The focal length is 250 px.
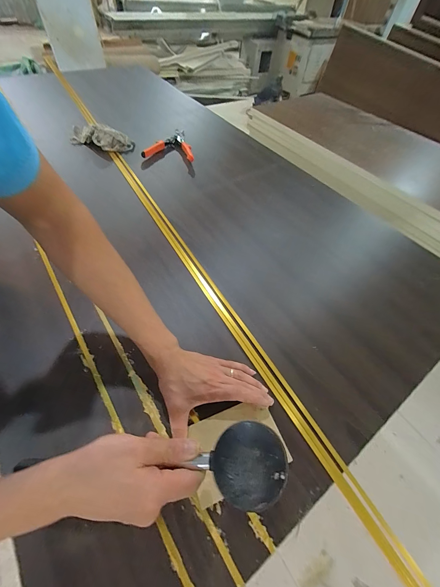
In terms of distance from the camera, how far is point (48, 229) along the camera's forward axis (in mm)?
315

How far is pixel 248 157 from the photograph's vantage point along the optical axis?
913mm

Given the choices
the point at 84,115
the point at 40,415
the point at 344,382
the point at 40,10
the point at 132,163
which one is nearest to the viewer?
the point at 40,415

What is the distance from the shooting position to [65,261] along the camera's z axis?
335 millimetres

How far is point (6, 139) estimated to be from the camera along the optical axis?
233mm

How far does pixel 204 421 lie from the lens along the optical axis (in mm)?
379

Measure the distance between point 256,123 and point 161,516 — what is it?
2481mm

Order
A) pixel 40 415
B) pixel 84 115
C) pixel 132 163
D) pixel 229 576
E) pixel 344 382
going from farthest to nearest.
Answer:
pixel 84 115
pixel 132 163
pixel 344 382
pixel 40 415
pixel 229 576

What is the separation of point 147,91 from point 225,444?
4.632 ft

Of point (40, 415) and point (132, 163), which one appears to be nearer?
point (40, 415)

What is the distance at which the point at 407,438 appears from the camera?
3.984 feet

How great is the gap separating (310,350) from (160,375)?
0.918 ft

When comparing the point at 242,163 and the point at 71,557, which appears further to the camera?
the point at 242,163

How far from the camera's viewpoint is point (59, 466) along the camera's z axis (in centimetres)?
22.7

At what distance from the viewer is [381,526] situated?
33.0 cm

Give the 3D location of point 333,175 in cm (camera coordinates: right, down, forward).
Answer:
(74.2, -77.2, 163.5)

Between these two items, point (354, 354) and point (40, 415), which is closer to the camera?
point (40, 415)

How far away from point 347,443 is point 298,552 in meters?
0.928

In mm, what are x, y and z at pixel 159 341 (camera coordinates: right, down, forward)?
(-92, 73, 378)

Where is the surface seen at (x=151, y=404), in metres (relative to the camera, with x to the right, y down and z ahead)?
(-0.109, 0.176, 0.395)

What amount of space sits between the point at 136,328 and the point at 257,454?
0.236 m

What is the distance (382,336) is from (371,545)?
3.252ft

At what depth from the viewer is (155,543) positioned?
0.307 metres
